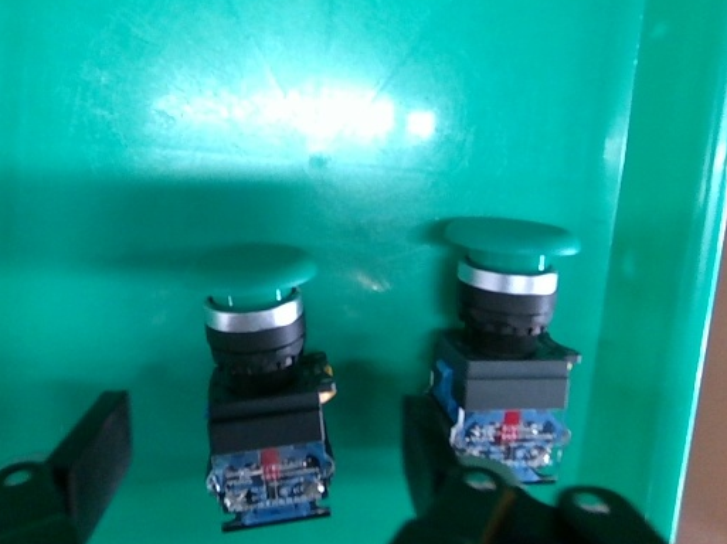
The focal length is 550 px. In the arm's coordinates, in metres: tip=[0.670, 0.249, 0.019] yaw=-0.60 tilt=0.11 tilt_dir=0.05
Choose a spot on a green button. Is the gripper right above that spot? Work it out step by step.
Green button: at (260, 356)
Spot straight below the gripper: (270, 415)
Offset right in the image ≈ -0.004 m
Offset up in the image ≈ 0.019 m
Image right, in the arm's axes = (cos(yaw), sin(yaw)) = (cos(-0.60), sin(-0.60)) = (0.825, -0.565)
Image up, in the arm's axes = (-sin(yaw), cos(yaw)) = (0.565, 0.825)
Move = offset right × image right + offset up × image up = -0.004 × (0.825, -0.565) + 0.019 × (0.565, 0.825) = (0.007, 0.018) m
New position = tip + move = (0.670, 0.249) + (0.007, 0.018) = (0.677, 0.267) m
Length of the move = √(0.007² + 0.018²) = 0.019 m
Lined up (within 0.02 m)? 0.019 < 0.02, so yes
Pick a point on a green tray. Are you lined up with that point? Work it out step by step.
Green tray: at (274, 46)
Spot straight below the gripper: (270, 415)
Offset right in the image ≈ 0.003 m
Offset up in the image ≈ 0.114 m
Image right, in the arm's axes = (cos(yaw), sin(yaw)) = (cos(-0.60), sin(-0.60)) = (0.825, -0.565)
Image up, in the arm's axes = (-sin(yaw), cos(yaw)) = (0.565, 0.825)
Move = offset right × image right + offset up × image up = 0.003 × (0.825, -0.565) + 0.114 × (0.565, 0.825) = (0.067, 0.092) m
New position = tip + move = (0.670, 0.249) + (0.067, 0.092) = (0.737, 0.341) m
Length of the move = √(0.067² + 0.092²) = 0.114 m
Lined up (within 0.02 m)? 0.114 ≥ 0.02, so no
